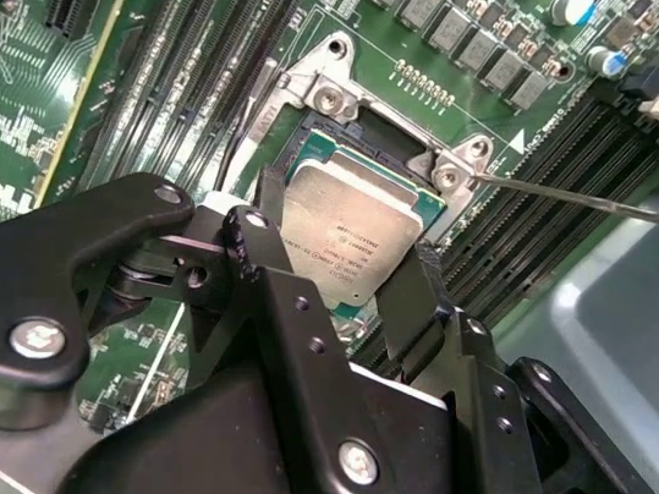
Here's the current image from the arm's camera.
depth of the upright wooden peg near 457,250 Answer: No upright wooden peg in this image
Report the depth value at the surface at 142,319. Answer: 19cm
Point to a thin locking lever. Answer: 591,199
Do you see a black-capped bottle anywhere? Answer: No
What's the camera depth reading for the cpu near 351,228? Answer: 14cm
